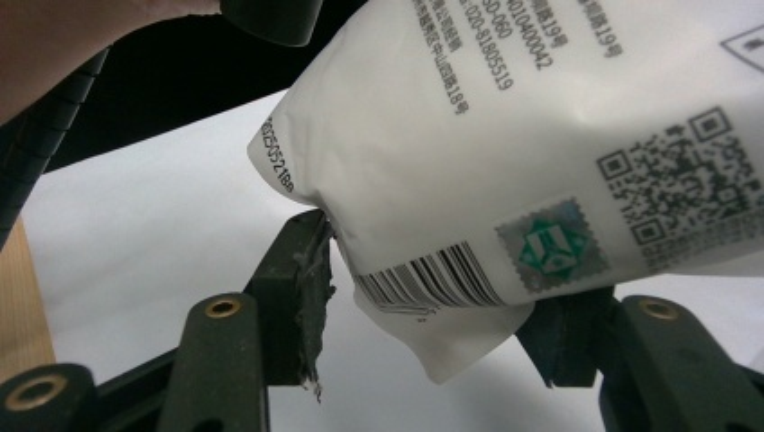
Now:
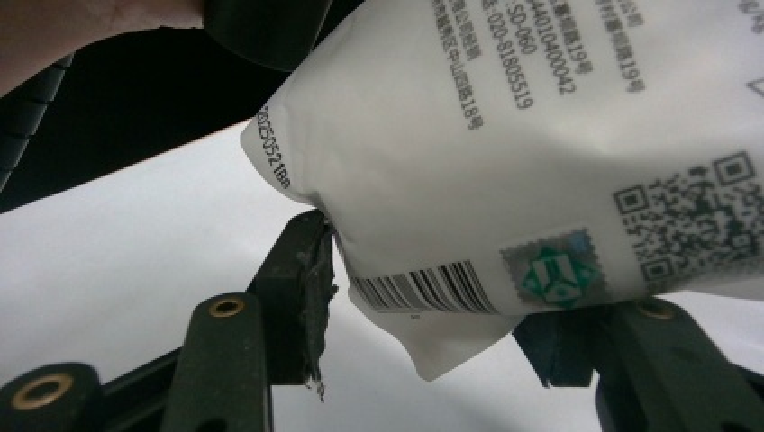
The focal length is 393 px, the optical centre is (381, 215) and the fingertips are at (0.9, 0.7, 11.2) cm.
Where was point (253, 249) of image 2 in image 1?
[277, 207]
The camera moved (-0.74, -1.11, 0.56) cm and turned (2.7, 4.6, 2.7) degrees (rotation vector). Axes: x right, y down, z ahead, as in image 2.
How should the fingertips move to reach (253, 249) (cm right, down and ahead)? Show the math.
Same point in image 1: (277, 207)
Lens distortion: small
Without the rotation = (277, 207) rotated by (-2.7, -4.6, -2.7) degrees = (243, 231)
Parallax in y = 231 - 249 = -18 px
Pixels from centre = 231 - 215 = 16 px
Depth = (focal length * move down - pixels from centre * move ahead) / parallax = (393 * (-1.11) - 16 * 0.56) / (-18) = (-436.23 - 8.96) / (-18) = -445.19 / (-18) = 24.7 cm
Right of the camera = (x - centre x) * depth / focal length = (253 - 381) * 24.7 / 393 = -8.0 cm
Down from the camera = (y - centre y) * depth / focal length = (249 - 215) * 24.7 / 393 = 2.1 cm
Offset = (right, down, depth) - fingertips = (-8.0, 2.1, 24.7) - (0.9, 0.7, 11.2) = (-8.9, 1.4, 13.5) cm
Would closing now pinch that exact spot? no
